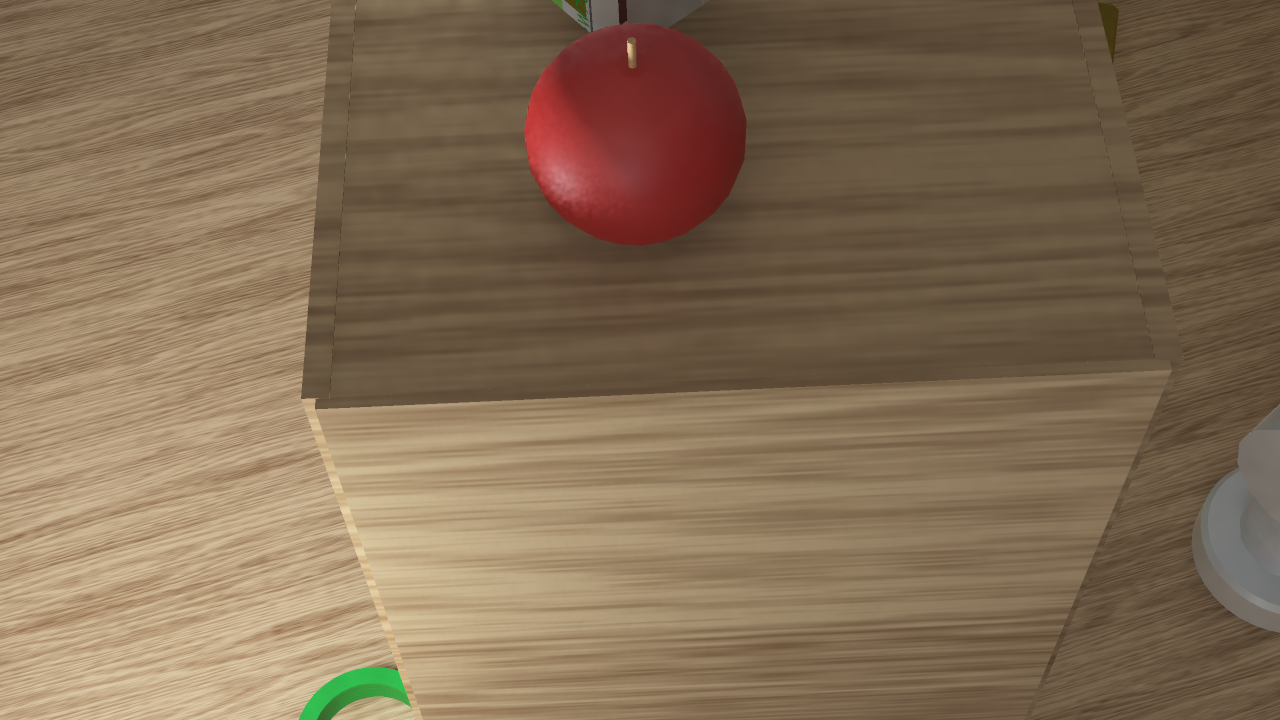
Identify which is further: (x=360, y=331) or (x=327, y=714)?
(x=327, y=714)

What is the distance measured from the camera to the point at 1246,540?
48.87 inches

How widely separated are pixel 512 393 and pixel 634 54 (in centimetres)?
10.4

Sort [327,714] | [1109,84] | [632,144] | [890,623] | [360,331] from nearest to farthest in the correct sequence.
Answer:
[632,144] → [360,331] → [1109,84] → [890,623] → [327,714]

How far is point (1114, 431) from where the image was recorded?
0.547 metres

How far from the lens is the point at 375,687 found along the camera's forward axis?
4.020 ft

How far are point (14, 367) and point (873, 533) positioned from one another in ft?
3.225

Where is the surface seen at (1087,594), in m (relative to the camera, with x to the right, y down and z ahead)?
(0.320, 0.168, 1.267)

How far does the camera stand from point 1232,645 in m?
1.243

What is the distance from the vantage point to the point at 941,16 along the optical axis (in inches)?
23.45

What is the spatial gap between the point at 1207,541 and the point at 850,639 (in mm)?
661

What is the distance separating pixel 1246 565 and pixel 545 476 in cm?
82.5

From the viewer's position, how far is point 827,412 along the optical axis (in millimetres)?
531

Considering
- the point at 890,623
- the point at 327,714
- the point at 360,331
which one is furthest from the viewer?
the point at 327,714

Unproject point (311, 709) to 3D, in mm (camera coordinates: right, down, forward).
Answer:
(-224, 239, 1210)

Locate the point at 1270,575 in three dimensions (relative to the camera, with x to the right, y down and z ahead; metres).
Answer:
(0.439, 0.150, 1.233)

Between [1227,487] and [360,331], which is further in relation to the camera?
[1227,487]

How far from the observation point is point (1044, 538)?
1.992ft

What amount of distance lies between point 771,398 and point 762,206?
6.7 cm

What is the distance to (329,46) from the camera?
0.595m

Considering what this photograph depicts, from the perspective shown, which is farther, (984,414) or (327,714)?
(327,714)

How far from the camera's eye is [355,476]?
21.76 inches

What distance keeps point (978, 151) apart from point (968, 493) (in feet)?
0.363
